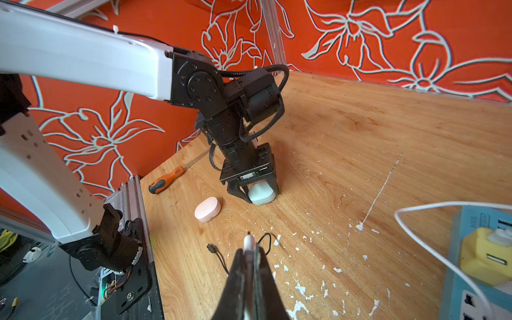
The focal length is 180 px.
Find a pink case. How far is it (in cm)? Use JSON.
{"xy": [207, 209], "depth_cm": 40.6}
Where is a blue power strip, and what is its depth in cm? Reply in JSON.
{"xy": [455, 290], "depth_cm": 20.1}
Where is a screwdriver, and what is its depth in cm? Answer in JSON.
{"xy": [166, 180], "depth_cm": 54.1}
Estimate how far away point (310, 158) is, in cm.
42.8
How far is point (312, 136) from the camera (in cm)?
47.4
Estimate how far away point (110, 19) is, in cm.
47.0
